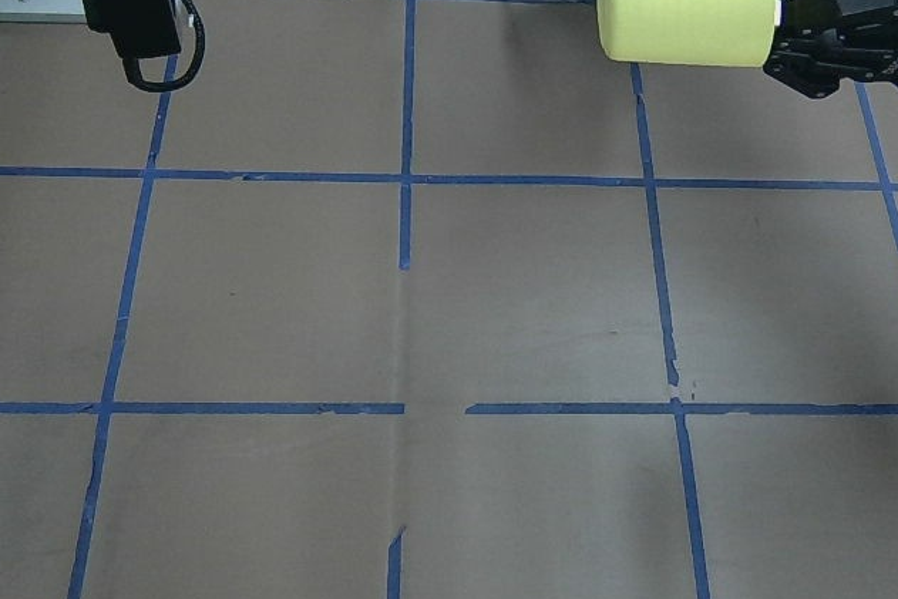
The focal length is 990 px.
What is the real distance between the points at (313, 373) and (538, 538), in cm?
23.8
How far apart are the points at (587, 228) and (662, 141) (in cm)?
13.3
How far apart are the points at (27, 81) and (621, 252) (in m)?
0.620
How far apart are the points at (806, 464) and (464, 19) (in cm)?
57.7
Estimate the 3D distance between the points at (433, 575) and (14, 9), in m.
0.729
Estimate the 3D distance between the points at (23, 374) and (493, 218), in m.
0.438
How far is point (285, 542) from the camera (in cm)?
79.3
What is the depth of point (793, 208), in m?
0.974
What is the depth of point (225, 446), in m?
0.830
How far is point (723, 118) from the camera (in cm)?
102.9
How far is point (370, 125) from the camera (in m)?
0.995
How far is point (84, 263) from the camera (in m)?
0.907
